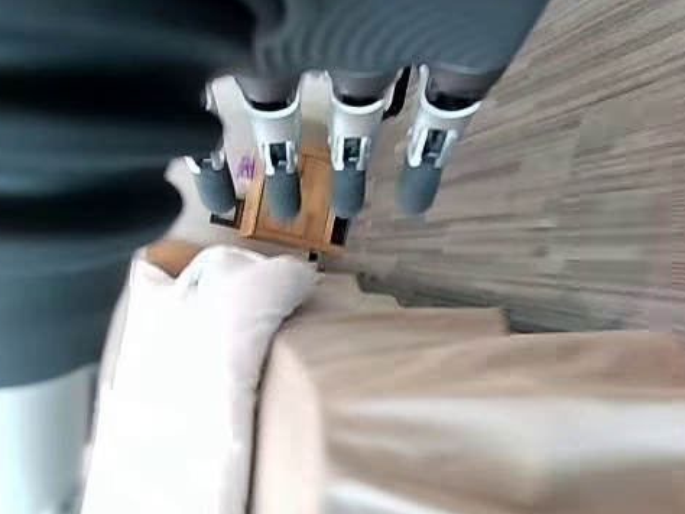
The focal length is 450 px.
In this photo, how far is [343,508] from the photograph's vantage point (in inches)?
12.70

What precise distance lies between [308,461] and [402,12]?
333 millimetres

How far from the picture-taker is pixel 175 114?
0.202 ft

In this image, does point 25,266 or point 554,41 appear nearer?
point 25,266

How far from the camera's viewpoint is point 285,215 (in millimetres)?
200

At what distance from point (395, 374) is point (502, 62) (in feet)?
1.10

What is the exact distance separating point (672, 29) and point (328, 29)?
0.94m

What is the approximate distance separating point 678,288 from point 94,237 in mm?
815

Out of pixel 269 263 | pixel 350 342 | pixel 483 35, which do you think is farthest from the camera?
pixel 269 263

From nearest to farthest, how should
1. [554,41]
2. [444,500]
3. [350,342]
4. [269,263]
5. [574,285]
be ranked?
[444,500] → [350,342] → [269,263] → [574,285] → [554,41]

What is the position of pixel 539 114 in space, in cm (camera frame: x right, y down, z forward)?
(39.9, -28.9, 102.2)

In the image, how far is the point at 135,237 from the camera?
0.07 meters

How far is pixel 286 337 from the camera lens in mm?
485

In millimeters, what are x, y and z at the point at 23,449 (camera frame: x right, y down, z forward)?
(-55, 33, 70)

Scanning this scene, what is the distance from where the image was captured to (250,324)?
0.51m

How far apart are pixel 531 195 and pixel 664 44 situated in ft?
1.00

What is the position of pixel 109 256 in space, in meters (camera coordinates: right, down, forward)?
(-0.035, 0.000, 0.064)

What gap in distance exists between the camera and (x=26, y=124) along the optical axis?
4.8 centimetres

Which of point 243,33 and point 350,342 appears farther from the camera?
point 350,342

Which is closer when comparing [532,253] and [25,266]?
[25,266]

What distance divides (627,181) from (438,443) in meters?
0.65

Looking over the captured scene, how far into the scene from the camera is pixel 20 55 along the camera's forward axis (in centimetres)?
4.5

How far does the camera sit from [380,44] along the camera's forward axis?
3.04 inches
